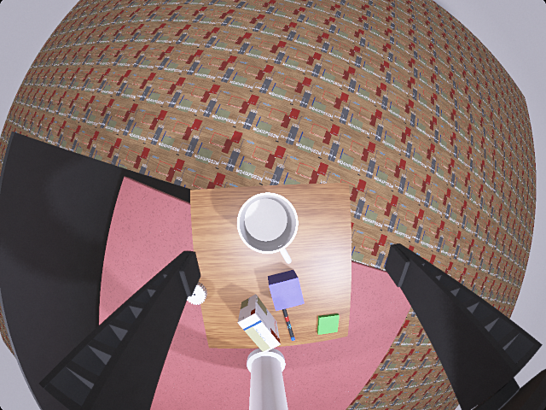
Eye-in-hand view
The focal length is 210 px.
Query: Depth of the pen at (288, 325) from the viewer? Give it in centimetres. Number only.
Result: 40.9
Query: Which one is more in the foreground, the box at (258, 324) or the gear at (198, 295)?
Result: box
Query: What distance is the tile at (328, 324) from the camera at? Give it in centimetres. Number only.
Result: 41.3
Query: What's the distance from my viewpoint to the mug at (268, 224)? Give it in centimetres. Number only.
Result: 41.6
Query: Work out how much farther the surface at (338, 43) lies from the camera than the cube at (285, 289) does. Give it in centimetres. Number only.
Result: 103.9
